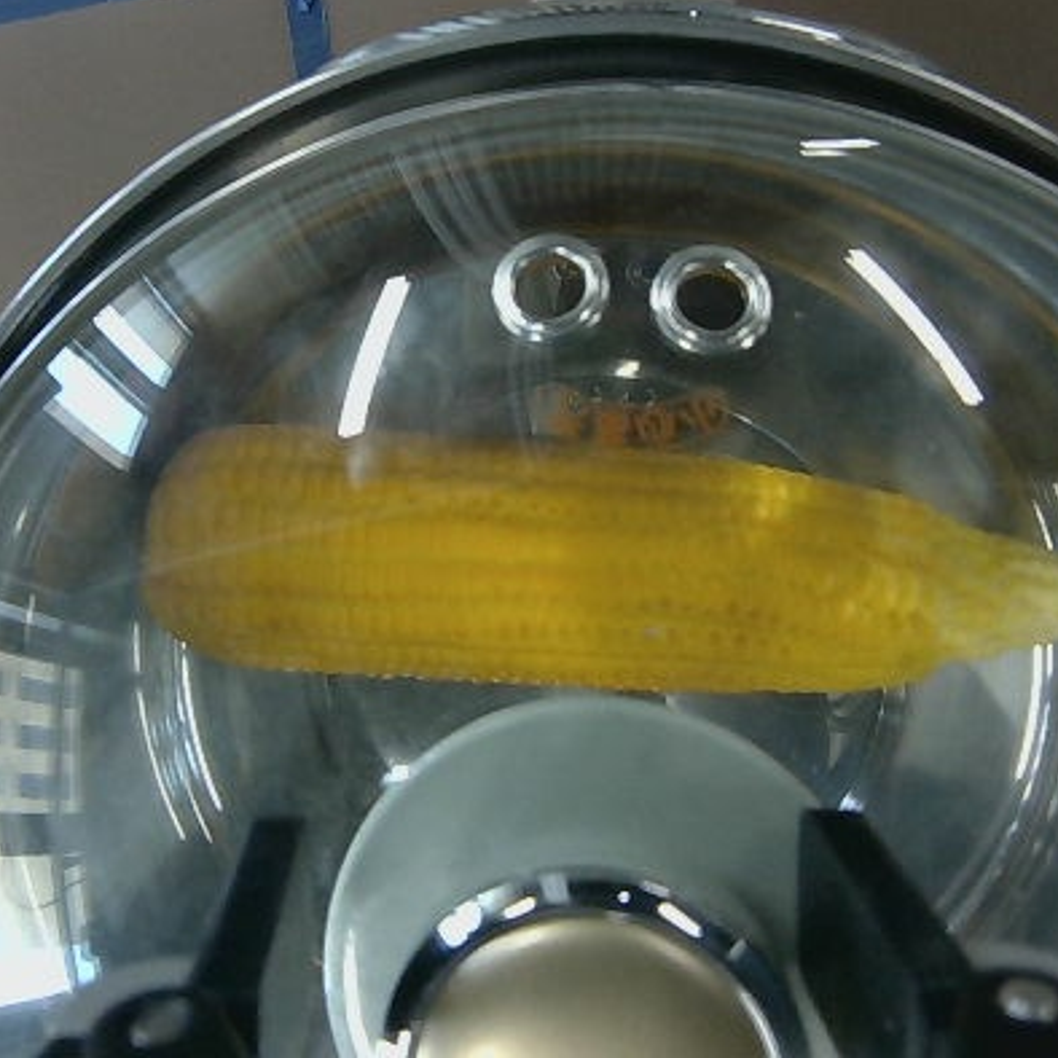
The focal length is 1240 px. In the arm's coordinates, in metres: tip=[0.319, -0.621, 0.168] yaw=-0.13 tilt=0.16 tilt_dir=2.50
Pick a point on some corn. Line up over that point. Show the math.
Corn: at (393, 554)
Going straight down, the gripper lands at: (551, 872)
Offset right in the picture ≈ -0.033 m
Offset up in the picture ≈ 0.033 m
Picture right, in the arm's axes = (cos(yaw), sin(yaw)) = (cos(-0.13), sin(-0.13)) = (0.992, -0.130)
Picture up, in the arm's axes = (-sin(yaw), cos(yaw)) = (0.130, 0.992)
Move = offset right * picture right + offset up * picture up = -0.033 * (0.992, -0.130) + 0.033 * (0.130, 0.992) = (-0.028, 0.037) m
Target = tip + move = (0.319, -0.621) + (-0.028, 0.037) = (0.291, -0.584) m
Distance to move = sqrt((-0.028)^2 + 0.037^2) = 0.046 m
Lined up already (within 0.02 m)? 0.046 >= 0.02, so no
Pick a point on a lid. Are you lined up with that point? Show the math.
Lid: at (216, 514)
Going straight down, the gripper lands at: (551, 872)
Offset right in the picture ≈ -0.066 m
Offset up in the picture ≈ 0.040 m
Picture right, in the arm's axes = (cos(yaw), sin(yaw)) = (cos(-0.13), sin(-0.13)) = (0.992, -0.130)
Picture up, in the arm's axes = (-sin(yaw), cos(yaw)) = (0.130, 0.992)
Move = offset right * picture right + offset up * picture up = -0.066 * (0.992, -0.130) + 0.040 * (0.130, 0.992) = (-0.060, 0.048) m
Target = tip + move = (0.319, -0.621) + (-0.060, 0.048) = (0.259, -0.573) m
Distance to move = sqrt((-0.060)^2 + 0.048^2) = 0.077 m
Lined up (within 0.02 m)? 0.077 >= 0.02, so no
